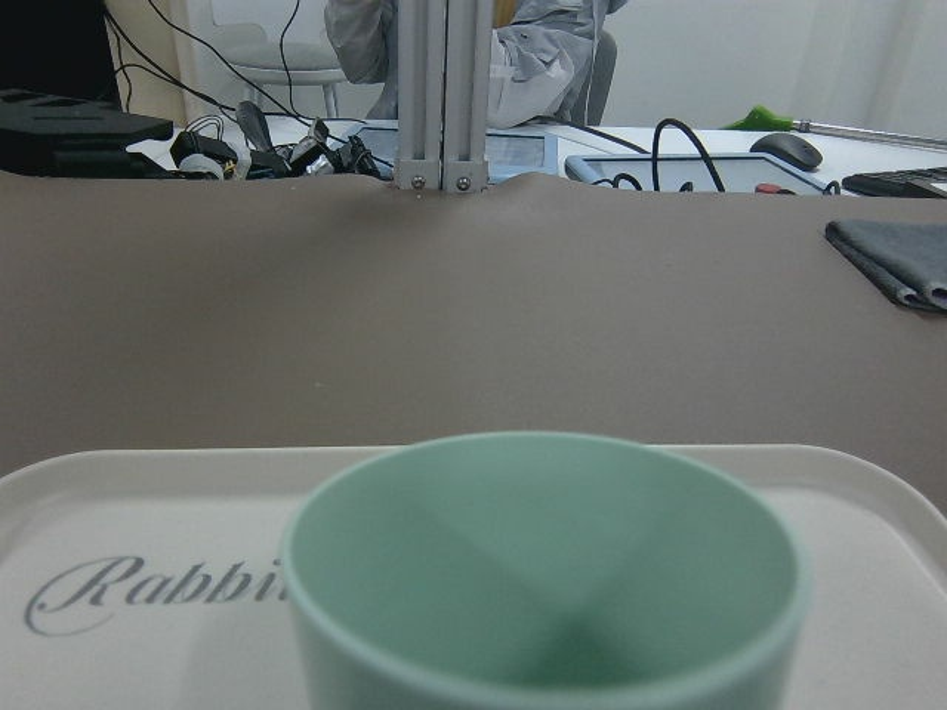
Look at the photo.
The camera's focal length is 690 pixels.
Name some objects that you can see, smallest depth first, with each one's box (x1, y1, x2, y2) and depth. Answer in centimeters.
1. light green cup: [283, 432, 809, 710], 17.7 cm
2. white tray: [0, 445, 947, 710], 20.0 cm
3. dark gray cloth: [826, 219, 947, 315], 41.3 cm
4. black keyboard: [842, 167, 947, 198], 76.0 cm
5. black computer mouse: [750, 132, 823, 172], 104.4 cm
6. green brush: [725, 105, 947, 151], 127.2 cm

